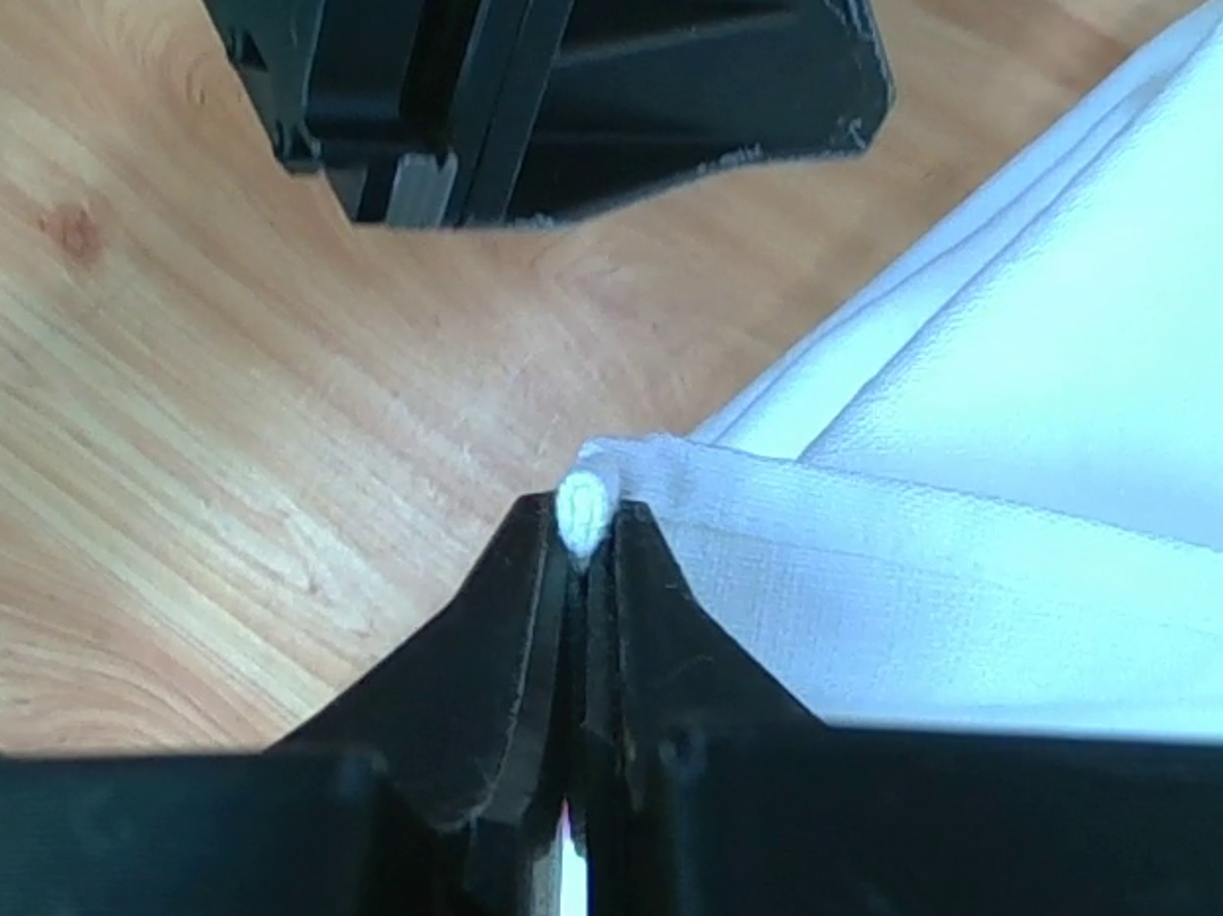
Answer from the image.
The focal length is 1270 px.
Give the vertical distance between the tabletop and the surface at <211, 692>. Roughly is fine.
0cm
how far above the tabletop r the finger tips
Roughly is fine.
12cm
